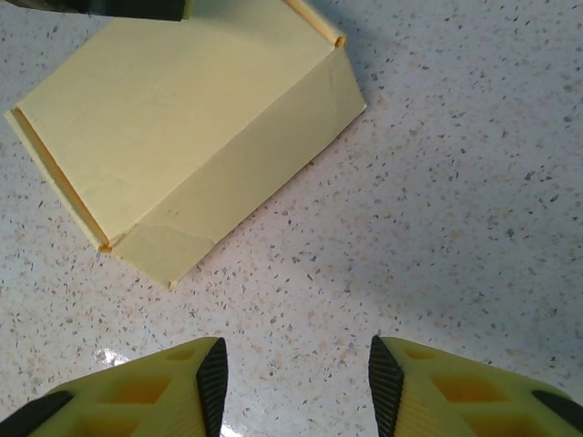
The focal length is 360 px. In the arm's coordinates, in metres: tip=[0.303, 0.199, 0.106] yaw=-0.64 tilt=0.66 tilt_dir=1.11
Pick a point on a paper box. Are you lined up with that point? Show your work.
Paper box: at (168, 127)
Spot straight below the gripper: (323, 323)
Error right in the image ~ -0.069 m
Error up in the image ~ 0.094 m
Image right, in the arm's axes = (cos(yaw), sin(yaw)) = (cos(-0.64), sin(-0.64)) = (0.802, -0.597)
Image up, in the arm's axes = (-sin(yaw), cos(yaw)) = (0.597, 0.802)
Move = error right * image right + error up * image up = -0.069 * (0.802, -0.597) + 0.094 * (0.597, 0.802) = (0.001, 0.117) m
Goal = tip + move = (0.303, 0.199) + (0.001, 0.117) = (0.304, 0.316) m
Length of the move = sqrt(0.001**2 + 0.117**2) = 0.117 m
Lined up (within 0.02 m)? 0.117 >= 0.02, so no
